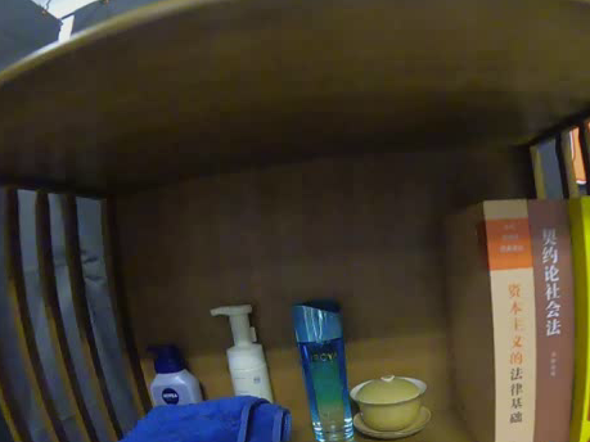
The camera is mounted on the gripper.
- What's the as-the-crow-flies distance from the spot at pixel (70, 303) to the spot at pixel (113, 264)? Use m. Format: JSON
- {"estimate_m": 0.114}
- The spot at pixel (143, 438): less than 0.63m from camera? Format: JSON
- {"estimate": true}
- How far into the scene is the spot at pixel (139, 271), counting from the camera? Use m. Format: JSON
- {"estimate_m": 0.546}
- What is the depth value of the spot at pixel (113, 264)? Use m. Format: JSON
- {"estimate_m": 0.531}
